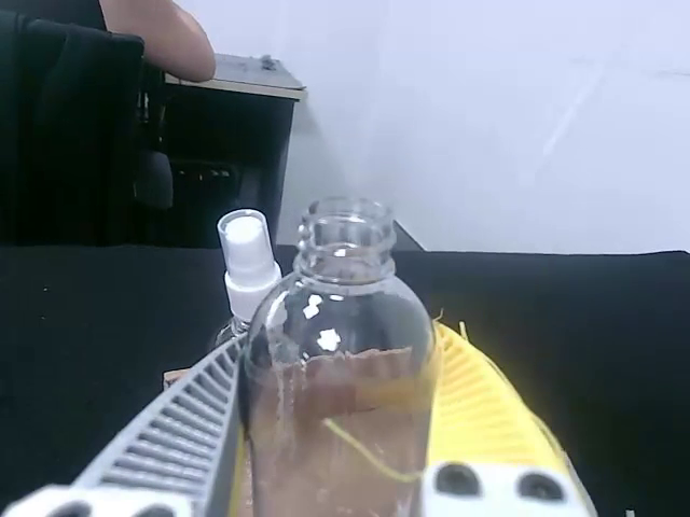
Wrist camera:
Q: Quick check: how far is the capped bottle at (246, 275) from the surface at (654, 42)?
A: Around 79.3 cm, point to point.
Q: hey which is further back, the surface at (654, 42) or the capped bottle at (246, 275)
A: It's the surface at (654, 42).
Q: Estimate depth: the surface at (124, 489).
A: Somewhere near 7.4 cm.
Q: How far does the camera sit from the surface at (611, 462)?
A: Around 32.5 cm.
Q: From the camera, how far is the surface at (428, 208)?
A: About 126.7 cm from the camera.
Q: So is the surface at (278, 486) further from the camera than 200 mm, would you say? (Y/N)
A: N
